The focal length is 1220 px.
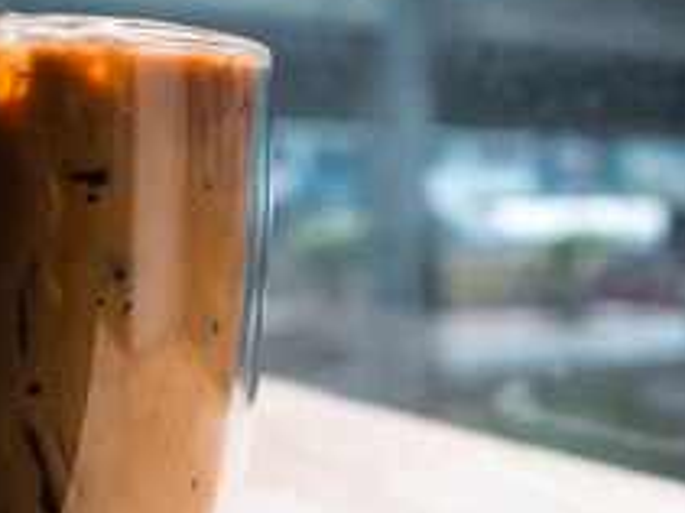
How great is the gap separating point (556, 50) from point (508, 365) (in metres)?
0.27

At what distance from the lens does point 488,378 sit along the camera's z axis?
40.9 inches

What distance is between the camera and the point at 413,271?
1339 millimetres

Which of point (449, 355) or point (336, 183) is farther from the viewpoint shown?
point (336, 183)

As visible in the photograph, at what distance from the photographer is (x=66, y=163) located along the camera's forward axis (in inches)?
13.7

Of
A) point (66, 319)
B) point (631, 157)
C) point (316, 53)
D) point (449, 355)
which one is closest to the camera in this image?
point (66, 319)

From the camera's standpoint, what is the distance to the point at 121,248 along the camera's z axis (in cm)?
36

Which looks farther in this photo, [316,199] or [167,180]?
[316,199]

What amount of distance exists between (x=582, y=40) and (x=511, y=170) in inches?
6.4

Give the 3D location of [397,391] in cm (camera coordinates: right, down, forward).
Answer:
(5, 12, 105)

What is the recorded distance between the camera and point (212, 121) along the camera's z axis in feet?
1.22

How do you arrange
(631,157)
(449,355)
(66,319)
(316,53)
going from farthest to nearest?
(316,53) → (449,355) → (631,157) → (66,319)

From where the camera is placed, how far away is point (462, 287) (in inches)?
49.2

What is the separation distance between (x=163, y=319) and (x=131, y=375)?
0.02m

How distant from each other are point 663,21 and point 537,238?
288 mm

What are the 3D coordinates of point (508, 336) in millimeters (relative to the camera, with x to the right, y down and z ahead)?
(151, 72, 1097)

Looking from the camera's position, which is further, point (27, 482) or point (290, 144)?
point (290, 144)

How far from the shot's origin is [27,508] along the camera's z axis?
0.37m

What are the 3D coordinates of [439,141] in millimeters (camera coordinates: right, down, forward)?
(96, -112, 1182)

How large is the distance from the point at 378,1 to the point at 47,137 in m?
1.01

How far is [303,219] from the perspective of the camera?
59.0 inches

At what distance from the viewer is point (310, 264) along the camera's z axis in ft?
4.86

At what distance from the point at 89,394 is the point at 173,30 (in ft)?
0.36
